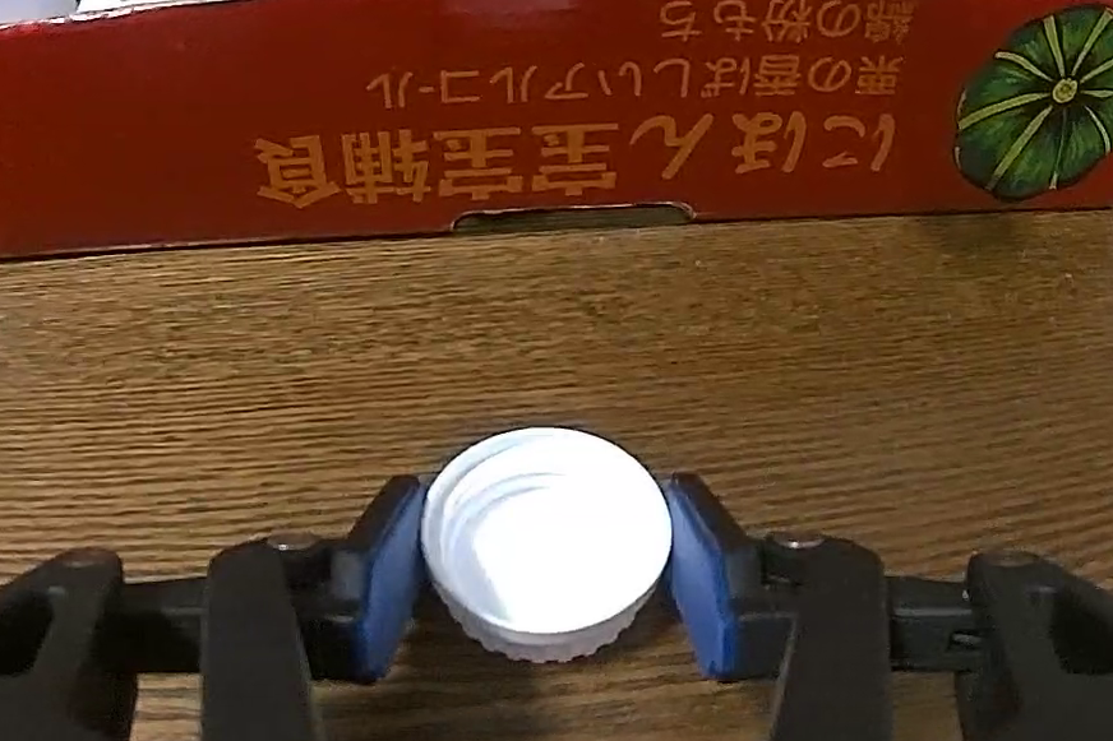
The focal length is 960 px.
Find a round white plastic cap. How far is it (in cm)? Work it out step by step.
Position in the image: (546, 543)
Opposite edges: (546, 427), (546, 662)
Apparent size = 662 - 427 = 235 px
Physical size: about 3.8 cm
Distance = focal length * physical size / apparent size = 960 * 3.8 / 235 = 15.5 cm
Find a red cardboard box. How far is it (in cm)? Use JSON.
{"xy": [554, 149], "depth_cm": 21.9}
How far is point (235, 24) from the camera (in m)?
0.190
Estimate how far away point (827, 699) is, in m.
0.071
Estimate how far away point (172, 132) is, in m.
0.207
